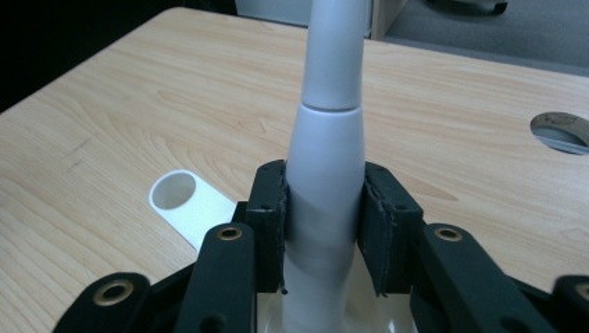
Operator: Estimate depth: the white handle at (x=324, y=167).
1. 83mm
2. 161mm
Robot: 1
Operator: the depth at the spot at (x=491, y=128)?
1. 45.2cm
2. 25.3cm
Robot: 2
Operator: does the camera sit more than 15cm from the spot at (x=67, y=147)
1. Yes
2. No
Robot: 1
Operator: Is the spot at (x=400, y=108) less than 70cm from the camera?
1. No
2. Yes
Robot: 2
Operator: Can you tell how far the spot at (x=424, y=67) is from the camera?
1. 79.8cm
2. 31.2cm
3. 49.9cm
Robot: 2
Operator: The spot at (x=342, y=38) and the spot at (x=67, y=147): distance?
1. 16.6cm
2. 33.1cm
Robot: 2
